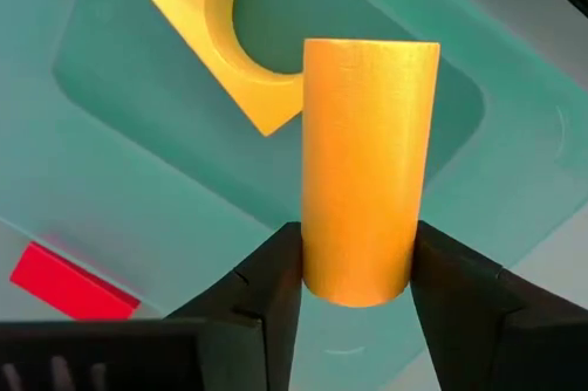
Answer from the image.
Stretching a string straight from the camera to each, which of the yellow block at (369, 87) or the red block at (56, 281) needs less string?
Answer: the yellow block
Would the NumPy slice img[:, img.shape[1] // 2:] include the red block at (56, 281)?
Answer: no
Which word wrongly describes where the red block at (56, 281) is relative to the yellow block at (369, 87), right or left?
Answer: right
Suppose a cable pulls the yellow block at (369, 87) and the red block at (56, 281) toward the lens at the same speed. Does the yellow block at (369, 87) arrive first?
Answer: yes
